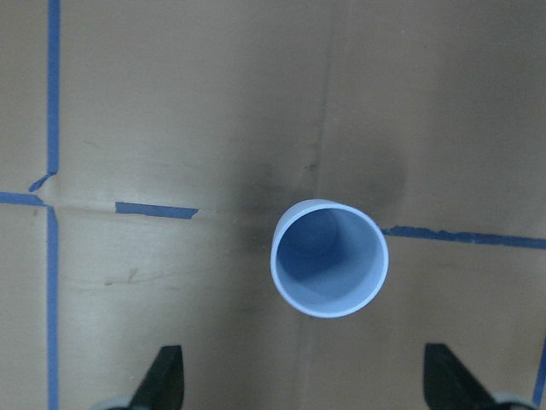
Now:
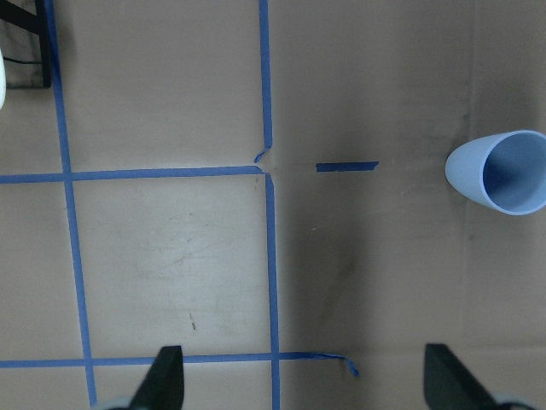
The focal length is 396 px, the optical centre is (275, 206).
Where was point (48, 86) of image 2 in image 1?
out of view
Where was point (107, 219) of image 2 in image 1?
out of view
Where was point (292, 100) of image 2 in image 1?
[88, 114]
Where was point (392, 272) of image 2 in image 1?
[205, 349]
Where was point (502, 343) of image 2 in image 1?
out of view
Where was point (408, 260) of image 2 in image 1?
[227, 337]
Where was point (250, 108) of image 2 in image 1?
[31, 117]
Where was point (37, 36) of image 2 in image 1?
out of view
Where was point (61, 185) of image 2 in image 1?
out of view
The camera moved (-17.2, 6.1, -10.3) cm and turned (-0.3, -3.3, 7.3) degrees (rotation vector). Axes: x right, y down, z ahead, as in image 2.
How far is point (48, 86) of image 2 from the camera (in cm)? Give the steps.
Same point in image 1: out of view, so can't triangulate
Depth ~ 45.2 cm
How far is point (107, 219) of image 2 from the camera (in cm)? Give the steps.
Same point in image 1: out of view, so can't triangulate
Depth ~ 48.0 cm
